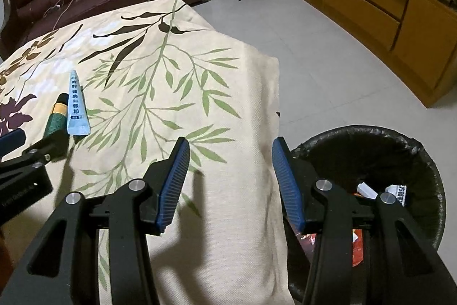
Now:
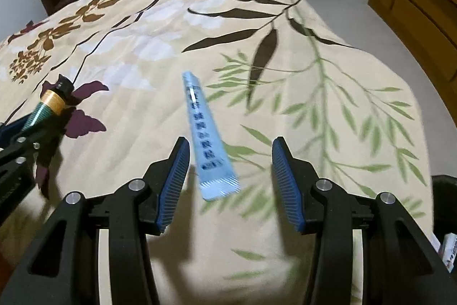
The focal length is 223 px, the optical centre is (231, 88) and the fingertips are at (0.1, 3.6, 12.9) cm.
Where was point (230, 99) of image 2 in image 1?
[96, 84]
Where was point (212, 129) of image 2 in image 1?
[81, 102]
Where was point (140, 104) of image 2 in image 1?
[51, 100]
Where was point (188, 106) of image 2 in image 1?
[70, 93]
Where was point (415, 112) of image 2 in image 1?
[242, 62]
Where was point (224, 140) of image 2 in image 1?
[87, 108]
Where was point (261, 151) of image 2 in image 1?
[106, 109]
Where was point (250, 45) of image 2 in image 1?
[120, 49]
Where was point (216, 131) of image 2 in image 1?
[84, 103]
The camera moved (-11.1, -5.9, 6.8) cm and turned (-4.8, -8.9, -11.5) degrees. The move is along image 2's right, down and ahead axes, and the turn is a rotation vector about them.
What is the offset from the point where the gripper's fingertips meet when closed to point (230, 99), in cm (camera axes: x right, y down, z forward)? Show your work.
Match in image 1: (96, 84)
Lens distortion: too large to triangulate
Estimated depth ≈ 16.9 cm
Right of the camera = (x - centre x) · depth / focal length = (230 - 231) · 16.9 / 223 = -0.1 cm
Down from the camera = (y - centre y) · depth / focal length = (99 - 88) · 16.9 / 223 = 0.8 cm
From the fingertips = (right, down, depth) - fingertips = (-0.1, 0.8, 16.9) - (0.1, 3.6, 12.9) = (-0.2, -2.8, 4.0) cm
Between the fingers? no
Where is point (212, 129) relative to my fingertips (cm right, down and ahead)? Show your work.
Match in image 1: (81, 102)
Lens distortion: too large to triangulate
Estimated depth ≈ 14.2 cm
Right of the camera = (x - centre x) · depth / focal length = (212 - 231) · 14.2 / 223 = -1.2 cm
Down from the camera = (y - centre y) · depth / focal length = (129 - 88) · 14.2 / 223 = 2.6 cm
From the fingertips = (right, down, depth) - fingertips = (-1.2, 2.6, 14.2) - (0.1, 3.6, 12.9) = (-1.3, -1.0, 1.3) cm
Between the fingers? maybe
